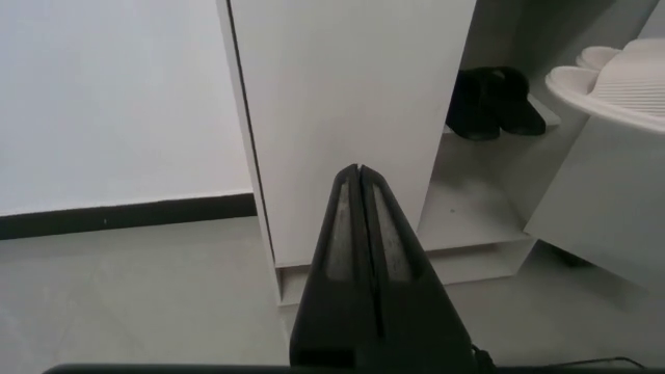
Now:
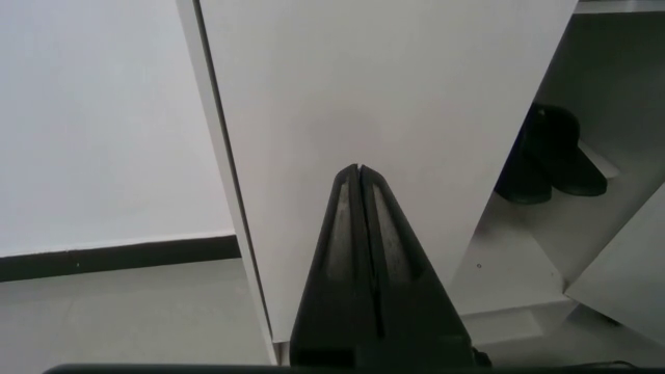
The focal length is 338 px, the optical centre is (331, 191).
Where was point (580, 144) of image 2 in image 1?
[529, 98]
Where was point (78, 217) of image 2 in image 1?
[106, 176]
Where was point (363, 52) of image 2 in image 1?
out of view
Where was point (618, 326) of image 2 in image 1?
[578, 267]
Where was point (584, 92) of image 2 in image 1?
[534, 56]
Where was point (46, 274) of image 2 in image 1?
[77, 229]
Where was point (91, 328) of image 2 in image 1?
[118, 272]
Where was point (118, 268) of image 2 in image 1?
[139, 224]
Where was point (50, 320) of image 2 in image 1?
[83, 266]
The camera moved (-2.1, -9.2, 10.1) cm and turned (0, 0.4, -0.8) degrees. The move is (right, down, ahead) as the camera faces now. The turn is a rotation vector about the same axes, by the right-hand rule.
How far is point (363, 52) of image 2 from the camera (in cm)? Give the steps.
In image 1: out of view, so can't triangulate
Estimated depth ≈ 24.0 cm
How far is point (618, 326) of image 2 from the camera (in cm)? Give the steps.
In image 1: (578, 267)
Lens distortion: small
Corrected for the turn = (578, 267) rotated by (0, -0.4, 0.8) degrees = (573, 270)
Parallax in y = 270 − 326 = -56 px
Pixels from centre = 270 − 191 = 79 px
Depth = (focal length × move down − pixels from centre × move ahead) / parallax = (338 × (-9.2) − 79 × 10.1) / (-56) = (-3109.6 − 797.9) / (-56) = -3907.5 / (-56) = 69.8 cm
